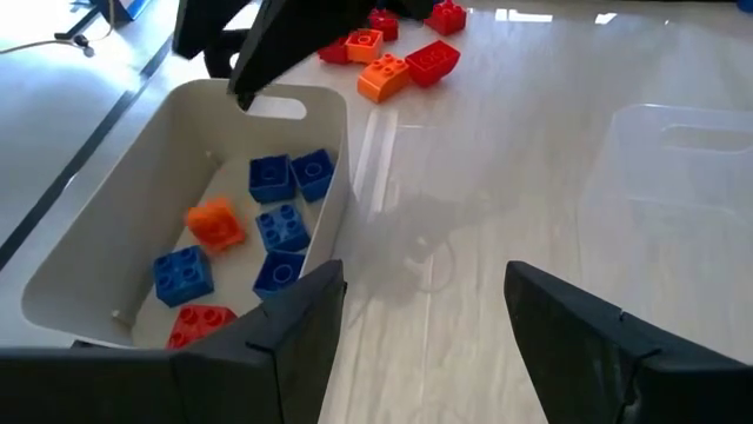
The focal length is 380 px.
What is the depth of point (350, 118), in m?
0.374
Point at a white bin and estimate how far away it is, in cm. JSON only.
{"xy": [90, 299], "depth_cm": 23.1}
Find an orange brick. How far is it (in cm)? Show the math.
Pixel: (385, 77)
Endpoints: (361, 93), (405, 63)
Size in the image = √((405 − 361)² + (93 − 63)²) = 53 px
True size ≈ 5.2 cm
Depth = focal length × true size / size in the image = 380 × 5.2 / 53 = 37.3 cm
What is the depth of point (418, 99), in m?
0.383
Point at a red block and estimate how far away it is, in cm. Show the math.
Pixel: (432, 63)
Endpoints: (411, 74), (457, 50)
Size in the image = √((457 − 411)² + (74 − 50)²) = 52 px
True size ≈ 5.5 cm
Depth = focal length × true size / size in the image = 380 × 5.5 / 52 = 40.2 cm
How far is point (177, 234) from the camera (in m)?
0.299
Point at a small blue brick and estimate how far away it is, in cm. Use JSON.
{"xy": [184, 283], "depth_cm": 25.9}
